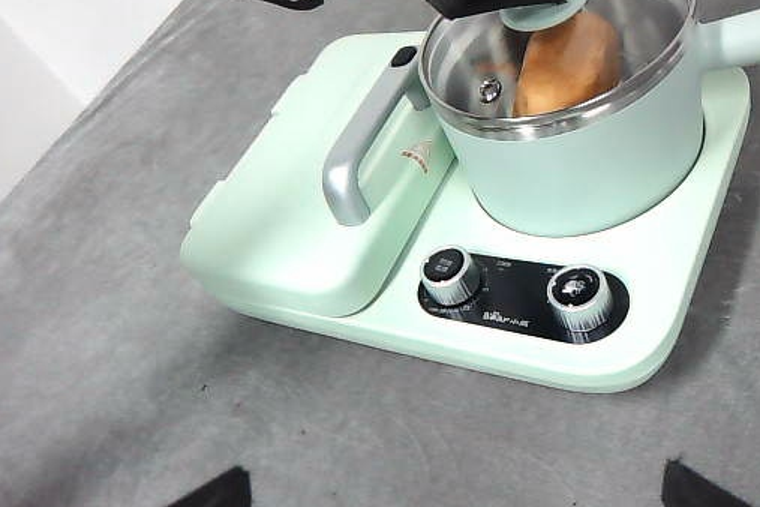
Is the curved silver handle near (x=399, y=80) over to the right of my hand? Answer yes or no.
no
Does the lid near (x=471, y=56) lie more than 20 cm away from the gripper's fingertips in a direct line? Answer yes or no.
yes
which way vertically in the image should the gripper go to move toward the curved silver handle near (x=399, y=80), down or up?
up
